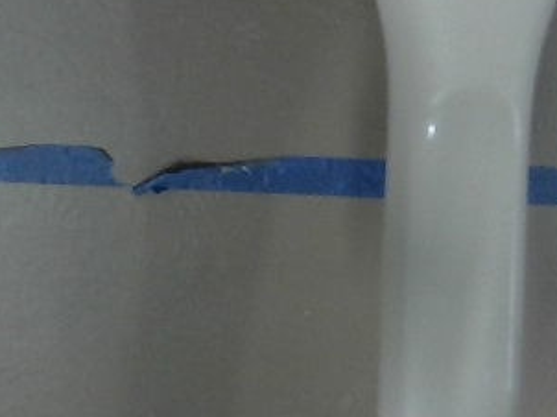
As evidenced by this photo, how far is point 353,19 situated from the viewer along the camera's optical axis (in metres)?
0.185

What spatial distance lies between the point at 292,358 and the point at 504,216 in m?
0.100

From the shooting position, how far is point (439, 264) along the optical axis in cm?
13.4

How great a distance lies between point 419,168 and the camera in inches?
5.29

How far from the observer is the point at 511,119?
0.442 feet

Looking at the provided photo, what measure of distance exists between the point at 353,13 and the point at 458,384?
0.086 metres

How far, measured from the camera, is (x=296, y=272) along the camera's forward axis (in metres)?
0.212

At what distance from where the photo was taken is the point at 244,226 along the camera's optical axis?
8.13 inches

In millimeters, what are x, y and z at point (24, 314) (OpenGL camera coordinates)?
(-63, -26, -216)

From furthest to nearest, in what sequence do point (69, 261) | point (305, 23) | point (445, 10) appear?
point (69, 261) > point (305, 23) > point (445, 10)

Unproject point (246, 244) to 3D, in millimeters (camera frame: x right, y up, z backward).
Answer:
(-8, -9, -209)

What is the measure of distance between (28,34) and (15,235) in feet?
0.163

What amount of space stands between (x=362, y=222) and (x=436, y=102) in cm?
7.7

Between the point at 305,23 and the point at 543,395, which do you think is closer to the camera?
the point at 305,23

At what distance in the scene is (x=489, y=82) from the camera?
0.432 feet

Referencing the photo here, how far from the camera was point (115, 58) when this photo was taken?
0.188 m

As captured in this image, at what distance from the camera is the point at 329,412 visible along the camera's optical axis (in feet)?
0.757

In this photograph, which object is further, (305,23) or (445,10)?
(305,23)

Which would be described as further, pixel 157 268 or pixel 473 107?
pixel 157 268

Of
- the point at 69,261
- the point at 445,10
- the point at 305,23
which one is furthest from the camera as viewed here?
the point at 69,261

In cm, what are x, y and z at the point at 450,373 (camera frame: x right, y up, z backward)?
(2.7, -2.6, -13.6)

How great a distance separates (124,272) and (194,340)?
26 mm

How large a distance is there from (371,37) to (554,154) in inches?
2.05
